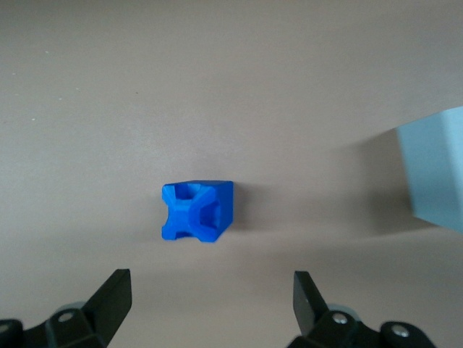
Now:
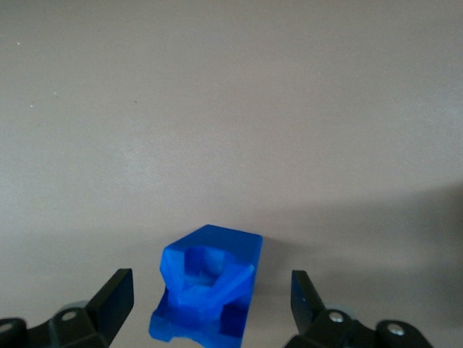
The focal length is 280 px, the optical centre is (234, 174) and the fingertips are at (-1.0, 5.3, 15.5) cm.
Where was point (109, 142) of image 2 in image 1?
[119, 123]
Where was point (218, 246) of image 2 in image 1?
[196, 182]
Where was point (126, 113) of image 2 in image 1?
[130, 101]
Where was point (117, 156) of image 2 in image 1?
[126, 133]
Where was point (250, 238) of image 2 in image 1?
[224, 182]
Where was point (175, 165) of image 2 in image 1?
[168, 137]
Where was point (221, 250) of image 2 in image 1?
[197, 183]
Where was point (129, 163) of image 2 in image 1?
[135, 138]
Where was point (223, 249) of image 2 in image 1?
[198, 182]
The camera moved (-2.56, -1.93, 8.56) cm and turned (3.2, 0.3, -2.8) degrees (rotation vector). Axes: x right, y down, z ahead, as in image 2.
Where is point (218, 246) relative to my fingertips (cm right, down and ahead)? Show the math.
Match in image 1: (196, 182)
Lens distortion: small
Corrected for the turn = (196, 182) rotated by (-3.2, -0.3, 2.8) degrees = (194, 196)
Parallax in y = 196 - 246 = -50 px
Pixels from centre = 196 - 174 = 22 px
Depth = (focal length × move down - pixels from centre × move ahead) / parallax = (280 × (-1.93) - 22 × 8.56) / (-50) = (-540.4 - 188.32) / (-50) = -728.72 / (-50) = 14.6 cm
Right of the camera = (x - centre x) × depth / focal length = (218 - 234) × 14.6 / 280 = -0.8 cm
Down from the camera = (y - centre y) × depth / focal length = (246 - 174) × 14.6 / 280 = 3.8 cm
Offset = (right, down, depth) - fingertips = (-0.8, 3.8, 14.6) - (-1.0, 5.3, 15.5) = (0.2, -1.5, -0.9) cm
Between the fingers? maybe
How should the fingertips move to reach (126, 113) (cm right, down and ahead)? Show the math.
Match in image 1: (130, 101)
Lens distortion: small
Corrected for the turn = (130, 101) rotated by (-3.2, -0.3, 2.8) degrees = (133, 112)
Parallax in x = 133 - 126 = 7 px, too small to triangulate
Estimated depth ≈ 22.1 cm
Right of the camera = (x - centre x) × depth / focal length = (126 - 234) × 22.1 / 280 = -8.5 cm
Down from the camera = (y - centre y) × depth / focal length = (113 - 174) × 22.1 / 280 = -4.8 cm
Offset = (right, down, depth) - fingertips = (-8.5, -4.8, 22.1) - (-1.0, 5.3, 15.5) = (-7.5, -10.1, 6.6) cm
Between the fingers? no
